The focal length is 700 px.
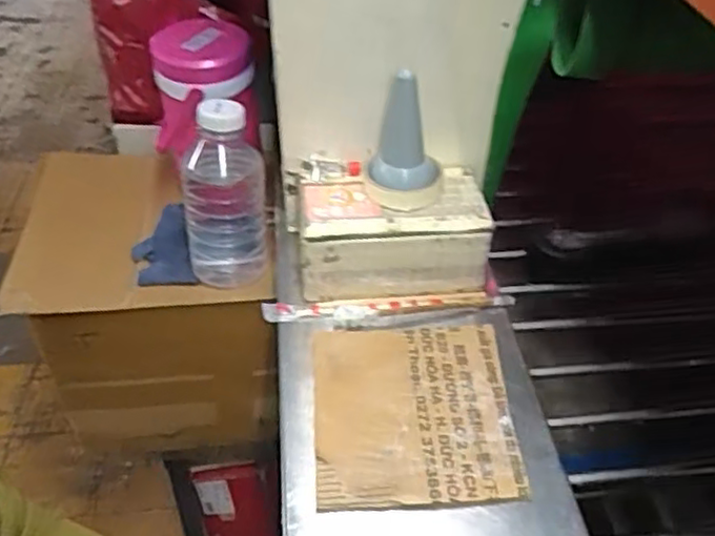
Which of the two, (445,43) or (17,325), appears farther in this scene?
(17,325)

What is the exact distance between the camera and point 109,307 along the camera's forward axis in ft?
2.855

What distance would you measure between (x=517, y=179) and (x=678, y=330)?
340 millimetres

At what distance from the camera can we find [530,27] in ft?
2.327

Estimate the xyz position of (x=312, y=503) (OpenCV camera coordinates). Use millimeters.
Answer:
(-36, 189, 566)

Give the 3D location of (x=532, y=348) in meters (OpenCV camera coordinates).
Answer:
(0.199, 0.092, 0.787)

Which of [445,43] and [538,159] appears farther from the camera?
[538,159]

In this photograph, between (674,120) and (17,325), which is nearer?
(674,120)

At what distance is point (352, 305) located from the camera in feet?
2.371

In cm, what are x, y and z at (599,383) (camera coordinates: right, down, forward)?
(27.6, 13.1, 78.4)

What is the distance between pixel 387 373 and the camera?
2.168 feet

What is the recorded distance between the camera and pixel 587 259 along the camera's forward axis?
82.6cm

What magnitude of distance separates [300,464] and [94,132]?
246.0 cm

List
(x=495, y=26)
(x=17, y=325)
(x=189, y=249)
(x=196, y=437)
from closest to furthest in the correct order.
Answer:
(x=495, y=26), (x=189, y=249), (x=196, y=437), (x=17, y=325)

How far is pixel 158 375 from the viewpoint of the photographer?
95.2 cm

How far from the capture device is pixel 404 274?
2.410ft

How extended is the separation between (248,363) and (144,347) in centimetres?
13.3

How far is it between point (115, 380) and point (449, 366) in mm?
497

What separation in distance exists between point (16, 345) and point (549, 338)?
1.465 metres

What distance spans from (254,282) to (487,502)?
436 mm

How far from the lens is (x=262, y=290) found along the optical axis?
86.9 centimetres

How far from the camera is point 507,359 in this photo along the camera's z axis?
0.701 meters

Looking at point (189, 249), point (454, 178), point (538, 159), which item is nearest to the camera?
point (454, 178)
